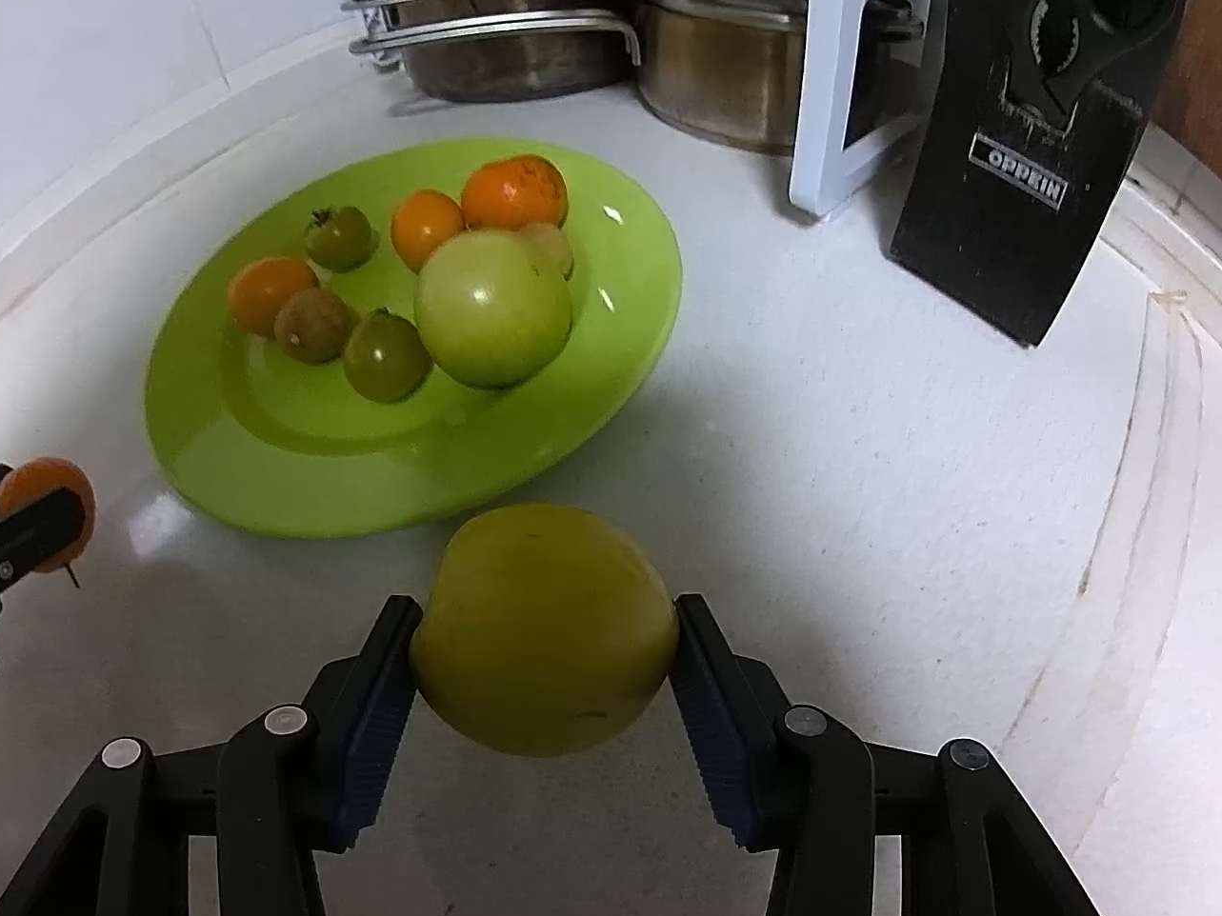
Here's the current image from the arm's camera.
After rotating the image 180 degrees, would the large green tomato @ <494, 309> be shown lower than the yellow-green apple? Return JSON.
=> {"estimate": "yes"}
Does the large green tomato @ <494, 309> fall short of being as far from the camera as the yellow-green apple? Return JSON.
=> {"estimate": "no"}
